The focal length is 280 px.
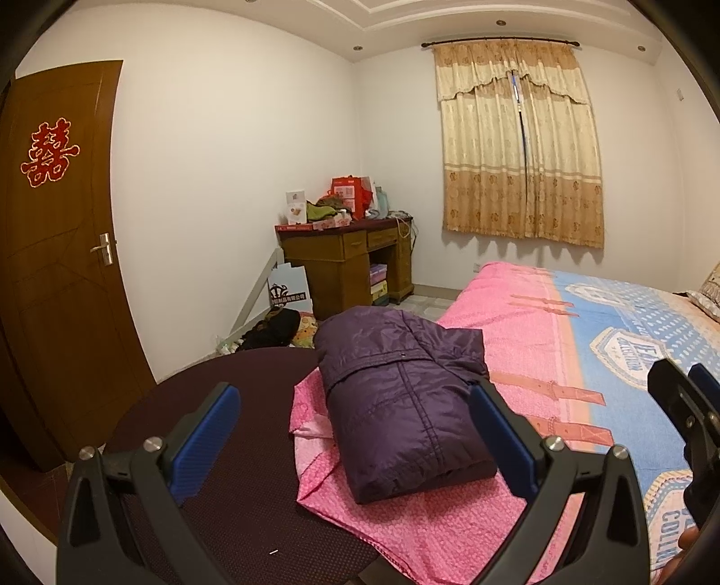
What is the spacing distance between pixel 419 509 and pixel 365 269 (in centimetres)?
175.1

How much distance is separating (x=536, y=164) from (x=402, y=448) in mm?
2361

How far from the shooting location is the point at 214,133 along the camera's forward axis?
1.329m

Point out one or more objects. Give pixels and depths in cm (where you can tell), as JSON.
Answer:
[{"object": "white box", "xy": [288, 293], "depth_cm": 193.1}, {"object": "brown door", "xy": [67, 293]}]

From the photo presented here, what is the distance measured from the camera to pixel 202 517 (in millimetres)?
228

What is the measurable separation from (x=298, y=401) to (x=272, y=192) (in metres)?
1.762

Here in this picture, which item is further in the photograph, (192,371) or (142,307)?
(142,307)

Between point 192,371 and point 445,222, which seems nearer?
point 192,371

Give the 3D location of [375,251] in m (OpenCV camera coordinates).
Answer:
(0.209, -0.463, 2.336)

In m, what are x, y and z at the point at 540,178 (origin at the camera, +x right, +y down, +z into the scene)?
(1.506, -1.010, 1.638)

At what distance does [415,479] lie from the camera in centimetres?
23.5

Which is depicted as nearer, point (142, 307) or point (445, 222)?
point (142, 307)

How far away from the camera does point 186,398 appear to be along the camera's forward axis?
0.454m

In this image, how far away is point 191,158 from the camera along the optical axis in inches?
49.46

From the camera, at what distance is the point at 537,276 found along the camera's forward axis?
114.2cm

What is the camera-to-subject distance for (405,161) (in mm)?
2346

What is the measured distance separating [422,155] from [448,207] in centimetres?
56.9

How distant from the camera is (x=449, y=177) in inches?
83.42
